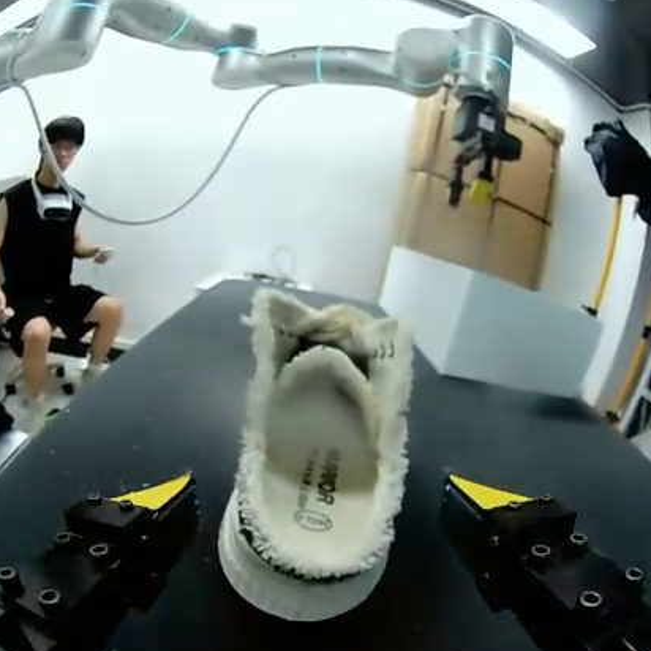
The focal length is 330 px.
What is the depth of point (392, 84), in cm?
47.2
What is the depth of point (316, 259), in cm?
153.7
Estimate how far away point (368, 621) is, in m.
0.11
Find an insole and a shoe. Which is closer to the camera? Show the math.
Insole: pixel (319, 455), depth ≈ 18.5 cm
Shoe: pixel (307, 528), depth ≈ 13.3 cm
Comparison: 13.3 < 18.5
Closer: shoe
